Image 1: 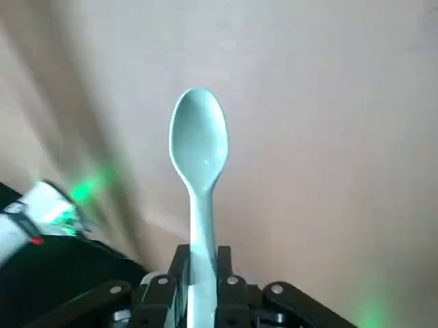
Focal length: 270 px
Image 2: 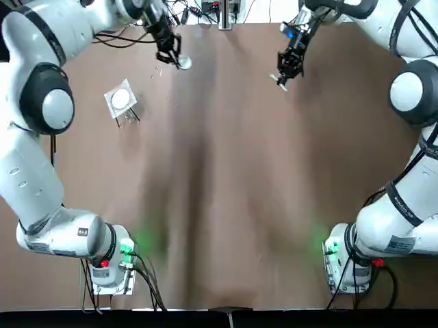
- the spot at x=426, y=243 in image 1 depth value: 0.298 meters
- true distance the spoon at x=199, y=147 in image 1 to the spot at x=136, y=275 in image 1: 0.896 meters
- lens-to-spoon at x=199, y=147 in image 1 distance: 0.150 meters
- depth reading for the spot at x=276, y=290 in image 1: 0.100 meters
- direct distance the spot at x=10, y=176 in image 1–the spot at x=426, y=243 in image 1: 1.337 meters
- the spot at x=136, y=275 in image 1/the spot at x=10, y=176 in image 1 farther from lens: The spot at x=10, y=176 in image 1
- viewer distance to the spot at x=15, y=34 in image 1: 0.462 meters
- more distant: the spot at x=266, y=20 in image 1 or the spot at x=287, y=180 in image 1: The spot at x=287, y=180 in image 1
